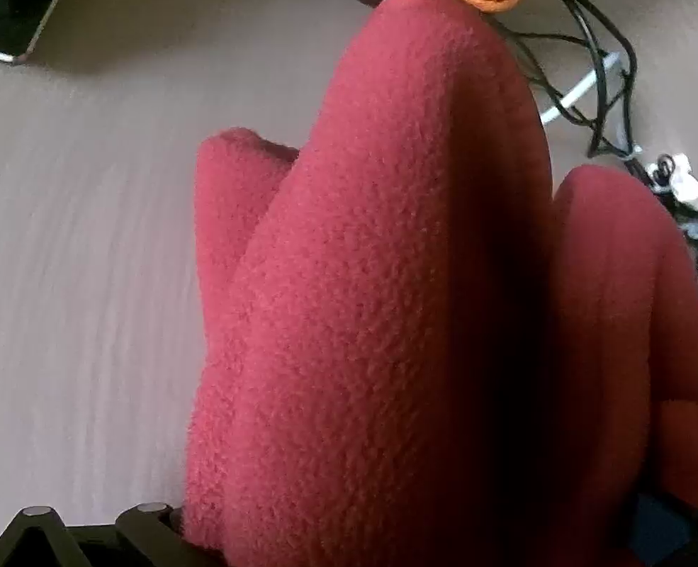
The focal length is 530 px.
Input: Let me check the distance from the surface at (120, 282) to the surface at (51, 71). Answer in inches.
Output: Around 3.3 in.
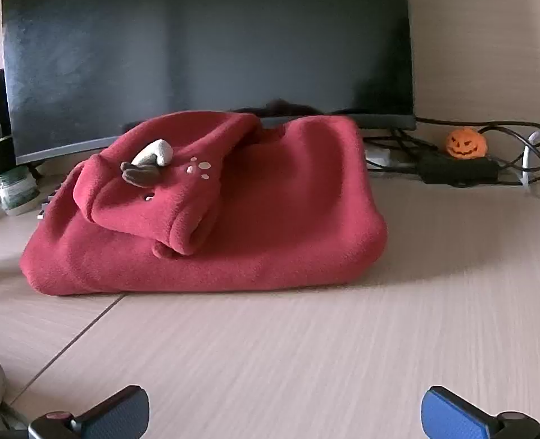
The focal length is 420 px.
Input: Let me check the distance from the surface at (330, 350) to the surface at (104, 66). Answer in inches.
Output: Around 20.5 in.
